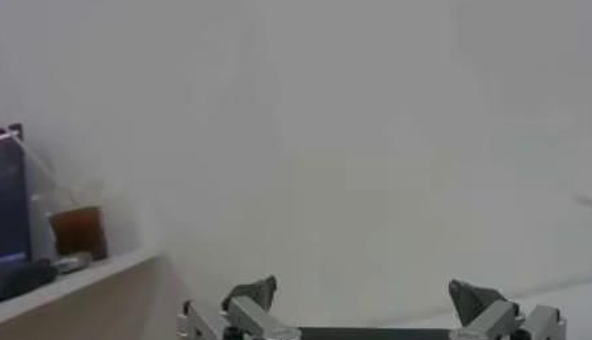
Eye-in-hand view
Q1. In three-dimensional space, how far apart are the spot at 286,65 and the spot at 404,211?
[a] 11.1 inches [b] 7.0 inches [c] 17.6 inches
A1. [a] 11.1 inches

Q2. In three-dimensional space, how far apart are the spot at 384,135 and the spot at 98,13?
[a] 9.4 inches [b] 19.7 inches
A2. [b] 19.7 inches

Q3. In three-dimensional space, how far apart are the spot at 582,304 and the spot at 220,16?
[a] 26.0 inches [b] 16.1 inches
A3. [a] 26.0 inches

